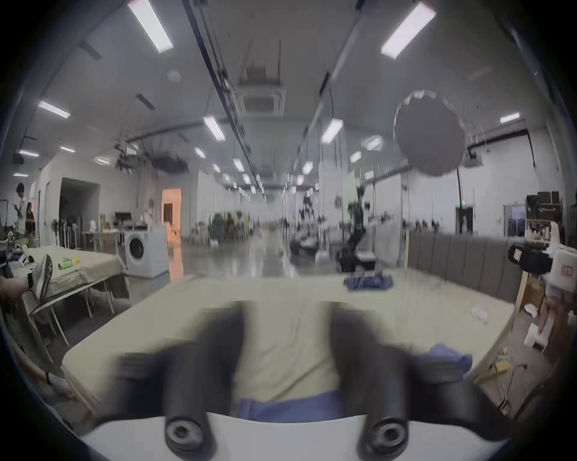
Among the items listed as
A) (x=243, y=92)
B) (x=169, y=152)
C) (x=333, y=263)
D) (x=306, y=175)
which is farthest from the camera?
(x=306, y=175)

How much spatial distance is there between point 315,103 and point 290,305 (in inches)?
265.77

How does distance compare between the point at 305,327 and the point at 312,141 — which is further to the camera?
the point at 312,141

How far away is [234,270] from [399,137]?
335.0 cm

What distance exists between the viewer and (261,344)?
49.7 centimetres

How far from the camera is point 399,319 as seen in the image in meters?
0.593

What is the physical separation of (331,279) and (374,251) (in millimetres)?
3022

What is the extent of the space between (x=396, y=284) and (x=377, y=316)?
50.1 cm

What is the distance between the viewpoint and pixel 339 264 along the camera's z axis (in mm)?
2990

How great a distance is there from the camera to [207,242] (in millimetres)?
6332

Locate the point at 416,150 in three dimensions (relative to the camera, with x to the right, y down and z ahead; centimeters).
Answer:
(128.1, -80.9, 127.4)

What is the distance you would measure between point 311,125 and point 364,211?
421.8 centimetres

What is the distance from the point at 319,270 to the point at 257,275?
1.159 meters

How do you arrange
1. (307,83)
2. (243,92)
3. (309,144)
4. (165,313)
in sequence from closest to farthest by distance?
(165,313), (243,92), (307,83), (309,144)

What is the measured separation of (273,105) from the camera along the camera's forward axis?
2.936 metres

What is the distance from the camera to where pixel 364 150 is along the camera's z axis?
786.8 centimetres

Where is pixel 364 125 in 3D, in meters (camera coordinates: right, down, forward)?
(3.408, -4.756, 6.257)

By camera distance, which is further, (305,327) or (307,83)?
(307,83)

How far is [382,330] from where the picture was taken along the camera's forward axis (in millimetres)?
539

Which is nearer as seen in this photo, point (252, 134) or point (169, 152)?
point (169, 152)

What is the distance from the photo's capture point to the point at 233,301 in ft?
2.742

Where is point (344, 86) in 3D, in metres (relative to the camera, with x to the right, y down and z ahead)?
(1.828, -4.697, 4.016)

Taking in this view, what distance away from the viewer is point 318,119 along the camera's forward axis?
625.1cm
